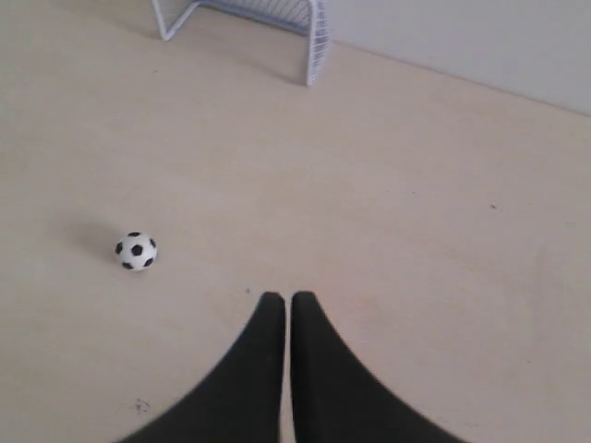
(1) From this vantage point, how far off is point (563, 376)?
(1) 0.202 m
(2) 0.392 m
(3) 0.763 m
(4) 1.485 m
Solution: (2)
(2) What's the distance from my viewpoint to point (397, 136)?
(1) 0.519 m
(2) 0.319 m
(3) 0.196 m
(4) 0.121 m
Solution: (1)
(3) how far is point (563, 376) from point (80, 350) in real life
(1) 0.412 m
(2) 0.889 m
Solution: (1)
(4) Identify whichever of point (166, 101) and point (481, 399) lies farther from the camera.
(1) point (481, 399)
(2) point (166, 101)
Solution: (2)
(5) closer one? point (378, 86) / point (209, 184)
(1) point (209, 184)
(2) point (378, 86)
Solution: (1)
